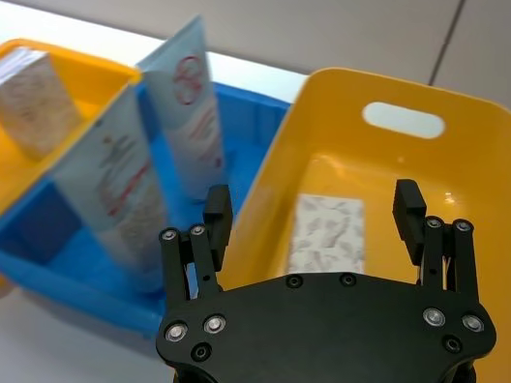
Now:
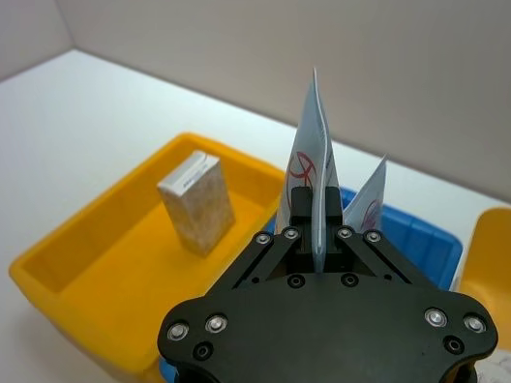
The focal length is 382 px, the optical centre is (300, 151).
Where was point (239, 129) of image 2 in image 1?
[94, 44]
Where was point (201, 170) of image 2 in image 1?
[23, 64]
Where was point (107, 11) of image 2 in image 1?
out of view
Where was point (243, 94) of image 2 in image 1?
[95, 7]
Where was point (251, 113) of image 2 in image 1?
[107, 28]
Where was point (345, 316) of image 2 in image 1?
on the gripper
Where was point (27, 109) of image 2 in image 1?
out of view
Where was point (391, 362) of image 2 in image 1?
on the gripper
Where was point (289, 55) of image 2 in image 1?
out of view
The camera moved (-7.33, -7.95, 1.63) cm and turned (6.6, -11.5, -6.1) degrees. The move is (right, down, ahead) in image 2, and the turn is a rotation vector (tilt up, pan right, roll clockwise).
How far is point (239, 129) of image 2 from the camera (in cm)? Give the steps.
In image 1: (94, 44)
Lens distortion: small
Corrected for the turn = (94, 44) rotated by (-6.6, 11.5, 6.1) degrees = (197, 81)
Parallax in y = 81 - 129 = -48 px
Pixels from centre = 81 - 151 = -70 px
Depth = (focal length * move down - pixels from centre * move ahead) / parallax = (382 * (-7.95) - (-70) * 1.63) / (-48) = (-3036.9 - (-114.1)) / (-48) = -2922.8 / (-48) = 60.9 cm
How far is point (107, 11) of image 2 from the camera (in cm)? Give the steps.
In image 1: out of view, so can't triangulate
Depth ~ 66.7 cm
